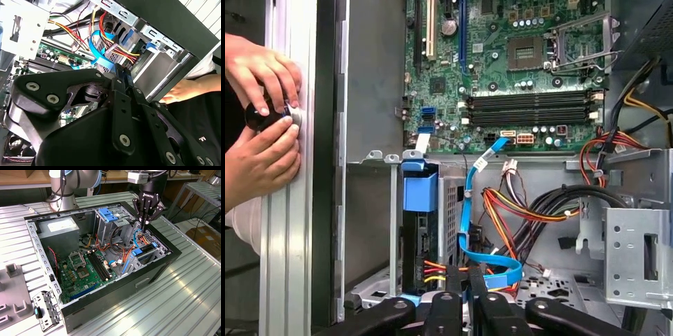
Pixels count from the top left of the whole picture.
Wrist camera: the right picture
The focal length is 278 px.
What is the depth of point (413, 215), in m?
0.224
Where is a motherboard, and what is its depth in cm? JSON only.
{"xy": [520, 63], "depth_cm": 33.5}
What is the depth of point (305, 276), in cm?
44.1
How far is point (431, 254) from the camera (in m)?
0.223
